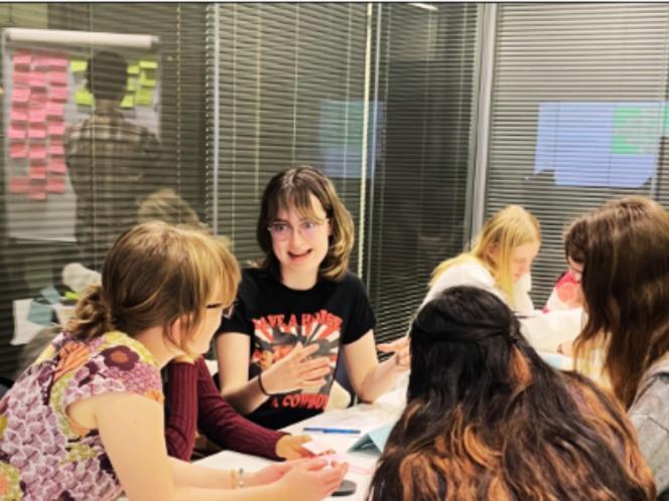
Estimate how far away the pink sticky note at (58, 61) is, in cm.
259.2
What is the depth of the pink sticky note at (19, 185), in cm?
250.7
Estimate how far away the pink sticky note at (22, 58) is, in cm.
249.6
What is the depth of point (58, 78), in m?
2.60
